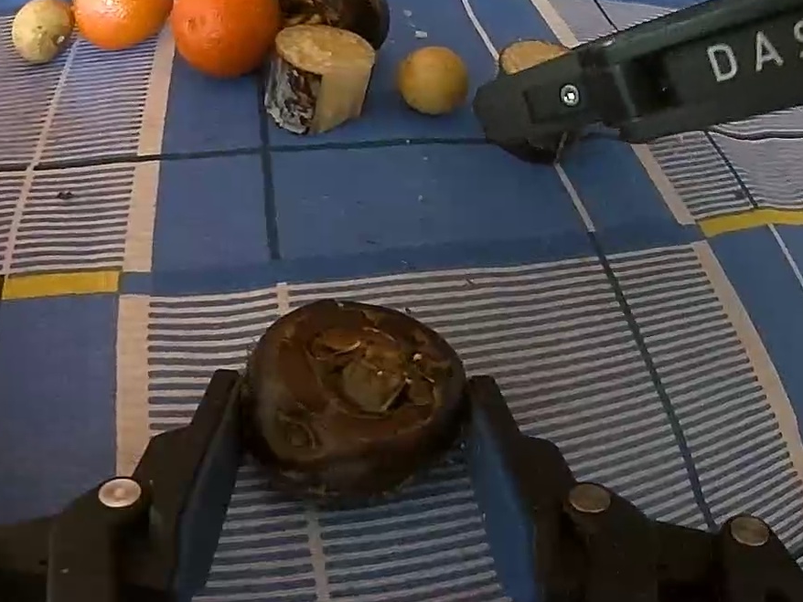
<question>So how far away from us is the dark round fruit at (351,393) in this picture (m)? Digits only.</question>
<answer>0.103</answer>
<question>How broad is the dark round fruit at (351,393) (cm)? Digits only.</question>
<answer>4.3</answer>
